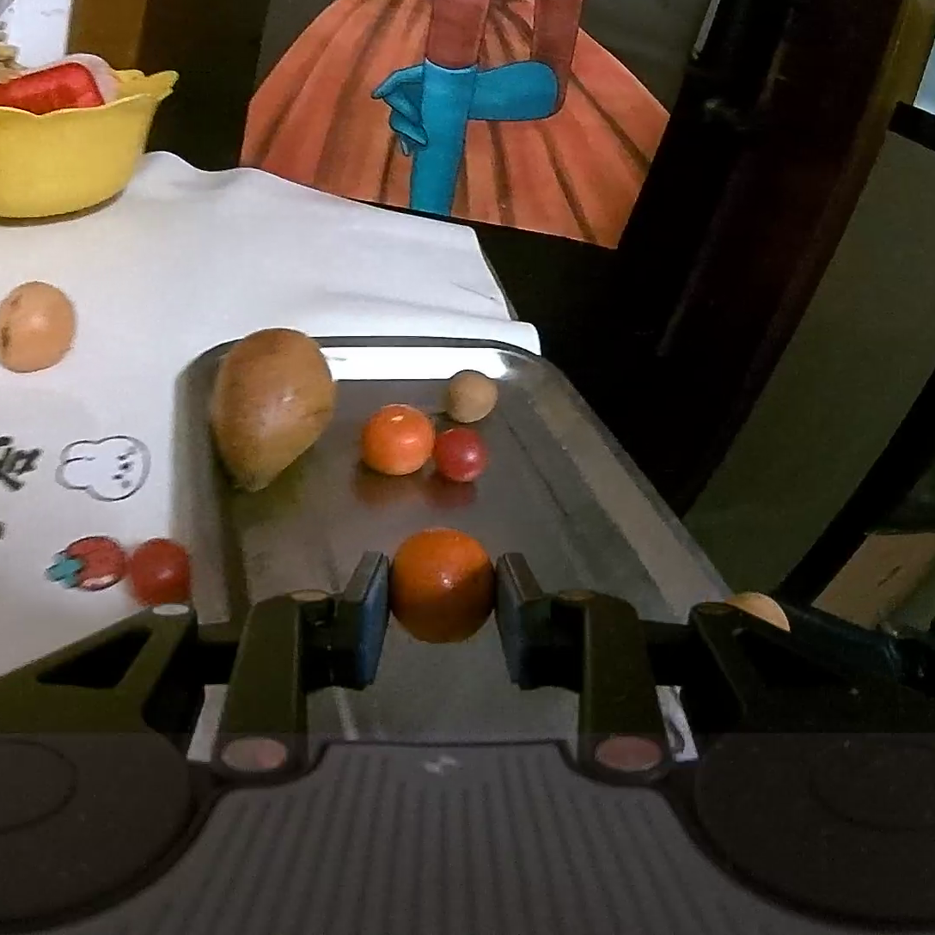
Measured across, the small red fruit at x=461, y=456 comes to 0.02 meters.
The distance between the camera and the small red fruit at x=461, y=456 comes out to 0.28 meters.
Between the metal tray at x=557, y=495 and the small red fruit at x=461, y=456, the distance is 0.05 meters.
